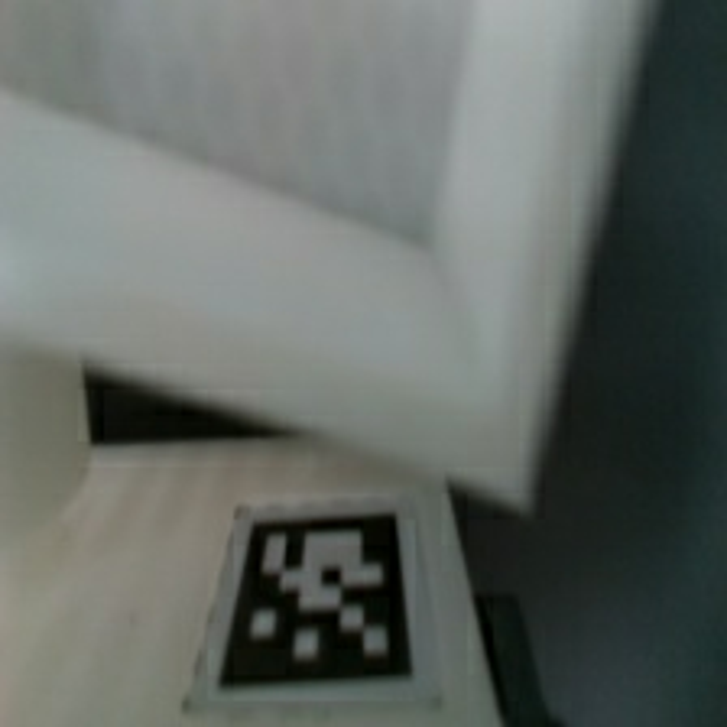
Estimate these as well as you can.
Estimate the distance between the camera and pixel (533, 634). 9.8 centimetres
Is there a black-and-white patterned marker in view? Yes, near the bottom.
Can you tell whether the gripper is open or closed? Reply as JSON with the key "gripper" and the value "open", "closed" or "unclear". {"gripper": "unclear"}
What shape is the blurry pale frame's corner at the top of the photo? It is an angular corner where two straight, thick edges meet.
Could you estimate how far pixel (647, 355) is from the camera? 8.8 centimetres
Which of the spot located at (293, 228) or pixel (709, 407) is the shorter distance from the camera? The spot located at (293, 228)
